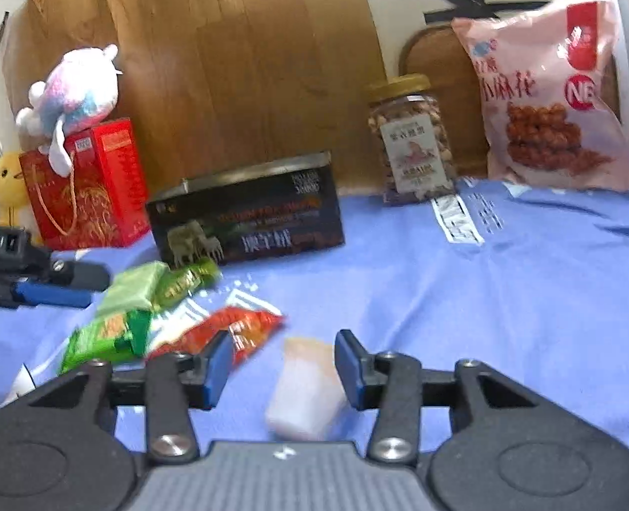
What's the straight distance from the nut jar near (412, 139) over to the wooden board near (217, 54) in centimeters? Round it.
32

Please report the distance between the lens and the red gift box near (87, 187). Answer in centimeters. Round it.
48

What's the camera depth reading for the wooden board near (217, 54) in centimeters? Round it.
49

